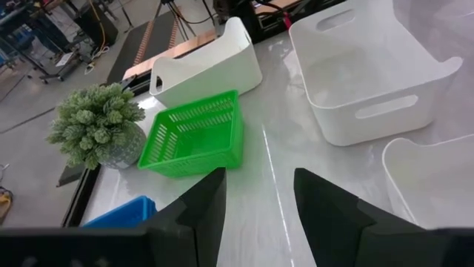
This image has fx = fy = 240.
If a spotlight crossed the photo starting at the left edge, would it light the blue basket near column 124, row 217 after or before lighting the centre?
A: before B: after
A
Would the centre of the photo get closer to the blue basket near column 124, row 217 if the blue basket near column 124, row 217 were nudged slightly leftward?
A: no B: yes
A
